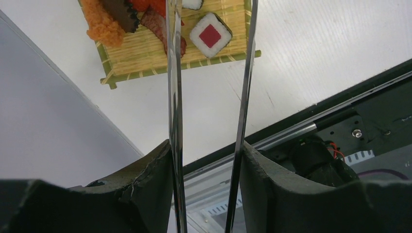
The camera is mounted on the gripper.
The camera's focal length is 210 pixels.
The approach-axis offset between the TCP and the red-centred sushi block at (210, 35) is 0.158 m.
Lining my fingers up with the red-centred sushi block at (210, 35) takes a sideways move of 0.003 m right.
